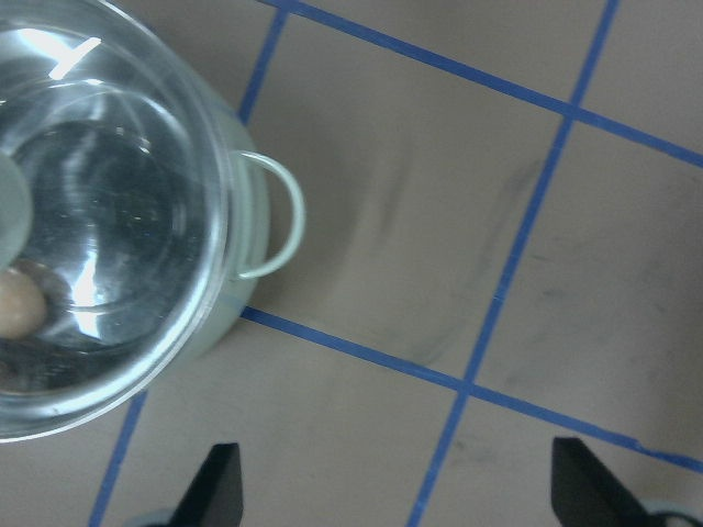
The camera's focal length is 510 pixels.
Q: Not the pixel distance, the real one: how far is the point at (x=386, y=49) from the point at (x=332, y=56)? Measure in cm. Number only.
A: 4.3
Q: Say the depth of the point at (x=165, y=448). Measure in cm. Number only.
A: 41.3
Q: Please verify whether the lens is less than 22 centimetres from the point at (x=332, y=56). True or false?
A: False
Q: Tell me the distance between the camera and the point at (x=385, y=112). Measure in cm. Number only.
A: 40.9
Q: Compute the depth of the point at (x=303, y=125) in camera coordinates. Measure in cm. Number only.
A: 40.4
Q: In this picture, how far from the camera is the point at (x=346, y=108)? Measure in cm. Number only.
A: 40.6
